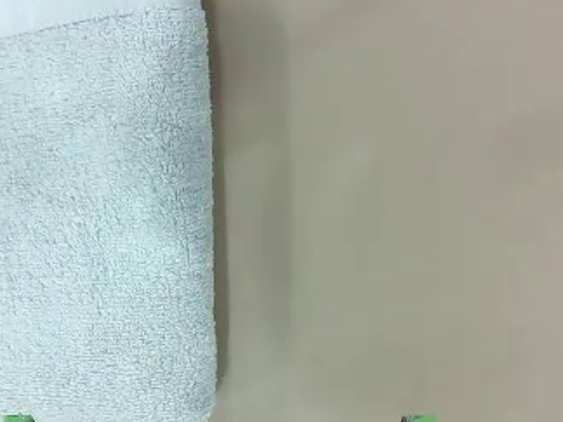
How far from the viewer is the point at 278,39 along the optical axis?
22.5 cm

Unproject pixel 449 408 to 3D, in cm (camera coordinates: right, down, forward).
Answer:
(7.3, 8.2, 25.1)

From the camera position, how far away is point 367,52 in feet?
0.737

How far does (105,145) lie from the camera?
0.221m

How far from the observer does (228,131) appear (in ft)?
0.766

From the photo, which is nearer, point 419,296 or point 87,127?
point 87,127

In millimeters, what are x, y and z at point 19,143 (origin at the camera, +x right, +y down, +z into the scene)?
(-98, -27, 223)

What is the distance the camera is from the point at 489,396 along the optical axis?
249 millimetres

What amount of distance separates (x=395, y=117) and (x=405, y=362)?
0.097m

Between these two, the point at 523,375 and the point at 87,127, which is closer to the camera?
the point at 87,127

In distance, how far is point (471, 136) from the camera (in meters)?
0.228

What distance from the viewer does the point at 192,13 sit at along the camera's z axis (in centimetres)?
21.0

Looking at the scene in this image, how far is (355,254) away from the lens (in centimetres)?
24.0

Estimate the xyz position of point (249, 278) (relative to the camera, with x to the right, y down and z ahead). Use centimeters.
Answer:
(-1.2, 2.6, 24.5)

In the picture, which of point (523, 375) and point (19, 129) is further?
point (523, 375)

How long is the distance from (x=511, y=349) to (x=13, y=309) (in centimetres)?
20.3

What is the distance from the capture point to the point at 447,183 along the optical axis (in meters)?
0.232

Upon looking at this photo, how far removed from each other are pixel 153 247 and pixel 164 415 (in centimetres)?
6.6

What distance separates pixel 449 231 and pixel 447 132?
0.038 meters

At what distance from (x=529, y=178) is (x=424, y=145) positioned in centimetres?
4.3

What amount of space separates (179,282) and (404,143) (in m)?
0.097
